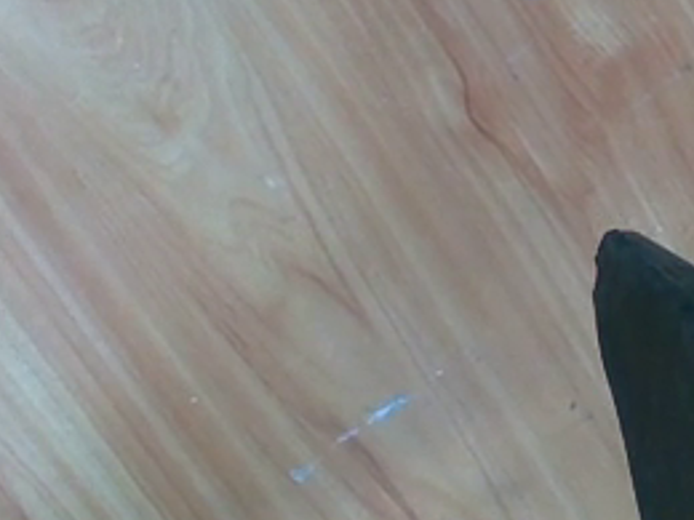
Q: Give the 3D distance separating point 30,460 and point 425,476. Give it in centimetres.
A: ~11.7 cm.
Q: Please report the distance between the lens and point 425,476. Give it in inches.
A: ~12.8 in.
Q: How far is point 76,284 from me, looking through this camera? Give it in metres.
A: ~0.306 m.
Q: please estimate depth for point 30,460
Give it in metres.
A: ~0.313 m.
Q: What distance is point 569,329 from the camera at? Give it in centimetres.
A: ~32.2 cm.
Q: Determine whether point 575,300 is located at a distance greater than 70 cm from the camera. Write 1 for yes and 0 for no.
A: 0
